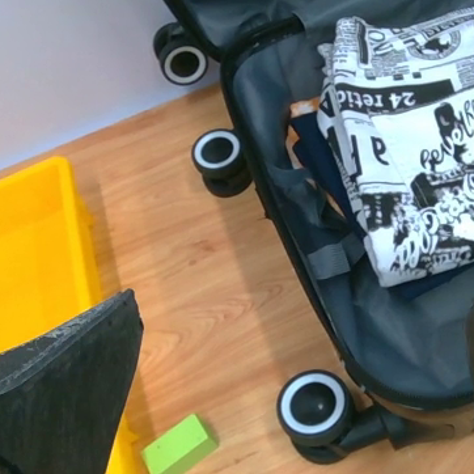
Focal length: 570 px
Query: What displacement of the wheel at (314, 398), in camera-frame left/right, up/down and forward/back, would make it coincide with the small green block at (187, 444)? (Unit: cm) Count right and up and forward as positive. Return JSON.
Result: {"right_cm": -9.5, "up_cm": -4.3, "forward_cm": 2.8}
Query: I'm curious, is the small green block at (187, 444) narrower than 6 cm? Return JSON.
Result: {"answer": true}
